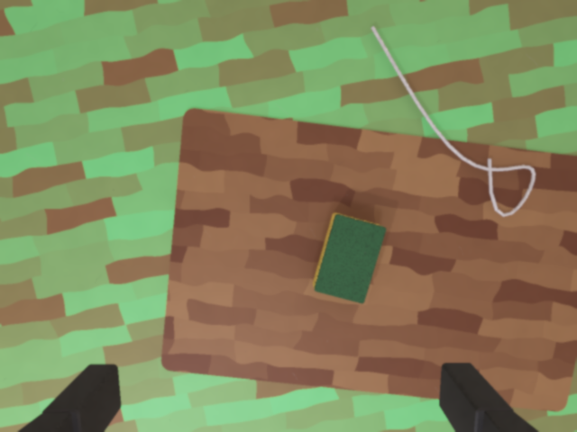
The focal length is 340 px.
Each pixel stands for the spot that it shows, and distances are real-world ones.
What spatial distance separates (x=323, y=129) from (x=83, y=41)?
28.7cm

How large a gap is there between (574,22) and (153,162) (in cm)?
50.9

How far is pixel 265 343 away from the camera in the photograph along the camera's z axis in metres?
0.42

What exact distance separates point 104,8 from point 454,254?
1.616 feet

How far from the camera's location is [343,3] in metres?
0.39

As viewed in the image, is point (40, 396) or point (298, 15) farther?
point (40, 396)

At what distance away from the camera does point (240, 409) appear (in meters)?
0.43

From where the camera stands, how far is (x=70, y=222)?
405mm

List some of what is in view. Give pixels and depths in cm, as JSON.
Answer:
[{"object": "sponge", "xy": [348, 257], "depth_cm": 38.7}]

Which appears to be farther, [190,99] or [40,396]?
[40,396]

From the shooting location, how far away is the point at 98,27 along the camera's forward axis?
0.39 metres

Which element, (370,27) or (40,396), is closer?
(370,27)

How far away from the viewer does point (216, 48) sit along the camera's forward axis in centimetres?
38.9

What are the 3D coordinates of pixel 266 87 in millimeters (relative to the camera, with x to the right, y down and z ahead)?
(-25, -147, 394)

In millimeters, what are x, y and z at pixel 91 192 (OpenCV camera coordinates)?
(-230, -28, 402)

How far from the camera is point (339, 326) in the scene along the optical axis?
0.42 metres

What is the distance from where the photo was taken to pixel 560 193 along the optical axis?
1.343ft

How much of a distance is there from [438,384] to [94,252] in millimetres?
451
